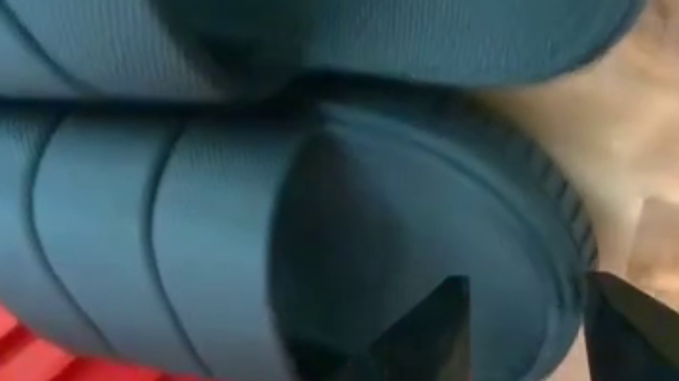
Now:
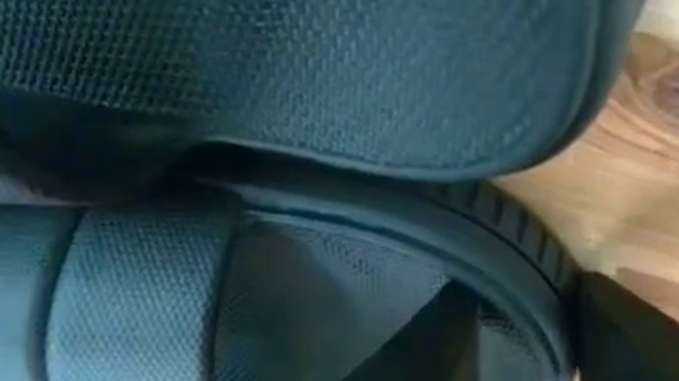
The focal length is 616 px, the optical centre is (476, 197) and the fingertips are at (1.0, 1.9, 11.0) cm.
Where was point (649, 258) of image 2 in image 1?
[666, 178]
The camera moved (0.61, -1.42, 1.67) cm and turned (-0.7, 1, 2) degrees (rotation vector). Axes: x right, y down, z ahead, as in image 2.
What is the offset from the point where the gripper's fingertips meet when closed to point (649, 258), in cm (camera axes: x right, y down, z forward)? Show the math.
Match in image 1: (666, 178)
Lens distortion: small
Without the rotation = (666, 178) rotated by (0.7, -1, -2) degrees = (653, 164)
Parallax in y = 164 − 258 = -94 px
Pixels from centre = 164 − 197 = -33 px
Depth = (focal length × move down − pixels from centre × move ahead) / parallax = (616 × (-1.42) − (-33) × 1.67) / (-94) = (-874.72 − (-55.11)) / (-94) = -819.61 / (-94) = 8.7 cm
Right of the camera = (x − centre x) × depth / focal length = (649 − 476) × 8.7 / 616 = 2.4 cm
Down from the camera = (y − centre y) × depth / focal length = (258 − 197) × 8.7 / 616 = 0.9 cm
From the fingertips = (right, down, depth) − fingertips = (2.4, 0.9, 8.7) − (1.0, 1.9, 11.0) = (1.4, -1.0, -2.3) cm
Between the fingers? maybe
